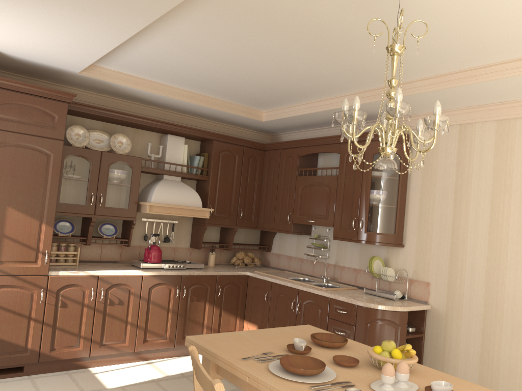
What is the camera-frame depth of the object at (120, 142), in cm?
443.6
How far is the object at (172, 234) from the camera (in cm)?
497.0
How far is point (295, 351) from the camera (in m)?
2.278
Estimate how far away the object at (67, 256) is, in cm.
413.9
